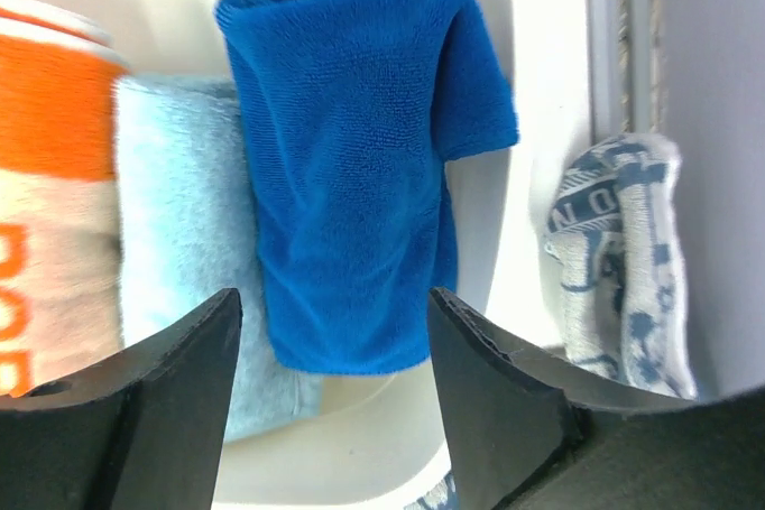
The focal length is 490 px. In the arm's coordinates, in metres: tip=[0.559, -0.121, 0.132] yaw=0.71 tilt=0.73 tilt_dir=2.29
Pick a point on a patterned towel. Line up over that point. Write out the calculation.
Patterned towel: at (611, 241)
Going straight down, the gripper lands at: (334, 266)
Error right in the image ≈ 0.130 m
Error up in the image ≈ 0.004 m
Image right, in the arm's axes = (cos(yaw), sin(yaw)) = (cos(0.71), sin(0.71)) = (0.758, 0.652)
Image up, in the arm's axes = (-sin(yaw), cos(yaw)) = (-0.652, 0.758)
Move = error right · image right + error up · image up = 0.130 · (0.758, 0.652) + 0.004 · (-0.652, 0.758) = (0.096, 0.088) m
New position = tip + move = (0.559, -0.121) + (0.096, 0.088) = (0.655, -0.033) m
Length of the move = √(0.096² + 0.088²) = 0.130 m
Lined up to begin with (within 0.02 m)? 0.130 ≥ 0.02, so no
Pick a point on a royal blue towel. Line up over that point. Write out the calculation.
Royal blue towel: at (374, 90)
Going straight down, the gripper lands at: (334, 266)
Error right in the image ≈ 0.014 m
Error up in the image ≈ 0.066 m
Image right, in the arm's axes = (cos(yaw), sin(yaw)) = (cos(0.71), sin(0.71)) = (0.758, 0.652)
Image up, in the arm's axes = (-sin(yaw), cos(yaw)) = (-0.652, 0.758)
Move = error right · image right + error up · image up = 0.014 · (0.758, 0.652) + 0.066 · (-0.652, 0.758) = (-0.032, 0.059) m
New position = tip + move = (0.559, -0.121) + (-0.032, 0.059) = (0.527, -0.062) m
Length of the move = √((-0.032)² + 0.059²) = 0.067 m
Lined up to begin with (within 0.02 m)? 0.067 ≥ 0.02, so no
